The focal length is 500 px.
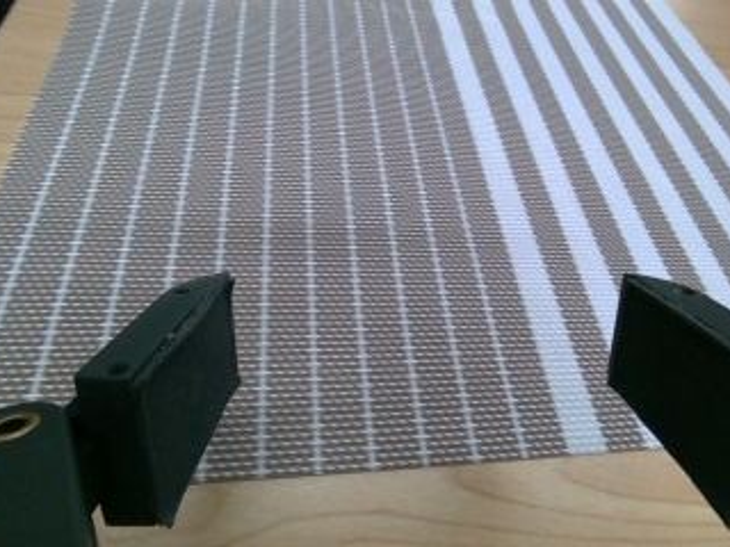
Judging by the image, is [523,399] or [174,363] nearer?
[174,363]

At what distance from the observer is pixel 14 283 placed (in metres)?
0.130

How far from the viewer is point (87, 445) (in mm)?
65

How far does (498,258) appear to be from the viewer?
156 millimetres

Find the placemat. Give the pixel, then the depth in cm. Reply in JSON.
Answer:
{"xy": [377, 206], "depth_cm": 16.1}

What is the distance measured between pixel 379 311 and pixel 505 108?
11.3cm

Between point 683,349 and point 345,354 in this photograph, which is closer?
point 683,349

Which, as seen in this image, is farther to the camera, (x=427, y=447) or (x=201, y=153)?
(x=201, y=153)

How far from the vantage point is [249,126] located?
17.4 centimetres

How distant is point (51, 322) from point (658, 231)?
7.55 inches

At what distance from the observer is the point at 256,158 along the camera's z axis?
0.166m

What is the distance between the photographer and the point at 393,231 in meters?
0.157

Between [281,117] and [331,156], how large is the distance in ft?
0.083

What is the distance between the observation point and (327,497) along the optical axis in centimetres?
11.2

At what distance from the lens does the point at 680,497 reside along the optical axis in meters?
0.122

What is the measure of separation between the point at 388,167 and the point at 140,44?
108mm

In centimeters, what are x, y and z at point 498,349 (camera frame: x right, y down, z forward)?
(3.8, 2.2, 13.8)

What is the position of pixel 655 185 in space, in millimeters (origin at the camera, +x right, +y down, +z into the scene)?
(113, -34, 188)
